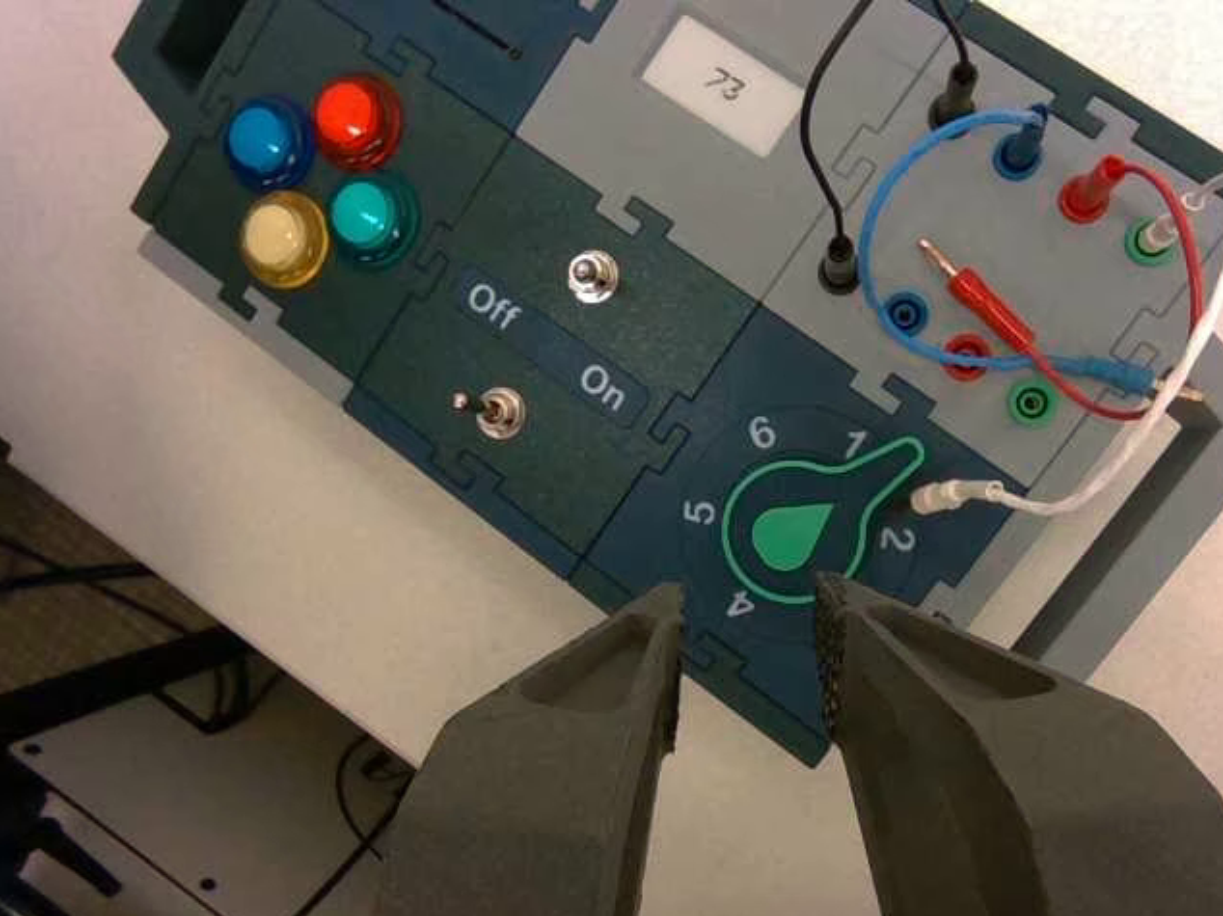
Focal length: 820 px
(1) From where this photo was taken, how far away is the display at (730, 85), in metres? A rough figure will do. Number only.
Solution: 0.26
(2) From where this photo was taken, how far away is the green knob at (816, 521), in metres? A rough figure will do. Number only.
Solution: 0.24
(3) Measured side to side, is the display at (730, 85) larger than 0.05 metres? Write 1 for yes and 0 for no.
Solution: 0
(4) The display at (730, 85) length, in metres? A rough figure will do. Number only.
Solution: 0.05
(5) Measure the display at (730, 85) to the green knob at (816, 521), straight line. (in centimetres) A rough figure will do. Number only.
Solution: 14
